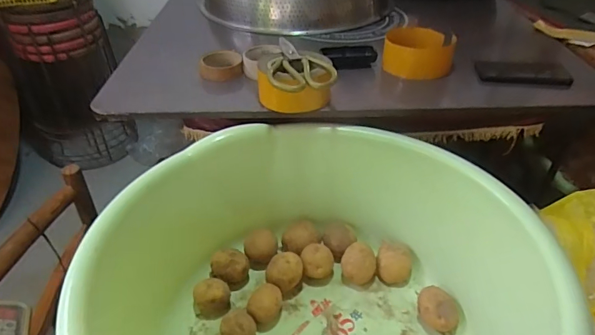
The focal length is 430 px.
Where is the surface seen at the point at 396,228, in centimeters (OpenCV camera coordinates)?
(17.7, 10.9, 77.8)

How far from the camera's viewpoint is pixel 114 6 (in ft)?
5.218

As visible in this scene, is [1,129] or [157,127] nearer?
[1,129]

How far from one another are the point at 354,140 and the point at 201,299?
1.192ft

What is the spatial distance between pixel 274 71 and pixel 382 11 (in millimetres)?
575

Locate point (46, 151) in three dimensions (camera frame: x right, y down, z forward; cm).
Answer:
(-95.5, -6.1, 165.4)

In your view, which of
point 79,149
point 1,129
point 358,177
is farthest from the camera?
point 79,149

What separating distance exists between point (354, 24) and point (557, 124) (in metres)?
0.671

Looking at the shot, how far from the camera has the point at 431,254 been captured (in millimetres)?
731

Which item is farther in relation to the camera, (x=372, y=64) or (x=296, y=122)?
(x=372, y=64)

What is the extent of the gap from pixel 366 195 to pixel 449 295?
0.221 metres

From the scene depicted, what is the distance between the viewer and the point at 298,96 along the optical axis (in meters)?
0.729

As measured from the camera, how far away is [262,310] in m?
0.645

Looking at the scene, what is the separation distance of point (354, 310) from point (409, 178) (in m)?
0.235

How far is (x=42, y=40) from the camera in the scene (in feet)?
4.386

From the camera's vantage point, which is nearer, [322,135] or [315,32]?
[322,135]

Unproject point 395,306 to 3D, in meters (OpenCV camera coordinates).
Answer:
(0.160, 0.227, 0.709)

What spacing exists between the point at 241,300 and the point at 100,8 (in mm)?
1312

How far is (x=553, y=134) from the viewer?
1.267m

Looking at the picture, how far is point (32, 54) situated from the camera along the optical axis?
134.1 cm

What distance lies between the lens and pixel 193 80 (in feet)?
2.765

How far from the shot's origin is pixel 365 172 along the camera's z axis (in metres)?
0.781

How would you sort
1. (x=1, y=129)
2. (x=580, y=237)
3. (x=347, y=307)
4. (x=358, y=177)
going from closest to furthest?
(x=580, y=237)
(x=347, y=307)
(x=358, y=177)
(x=1, y=129)
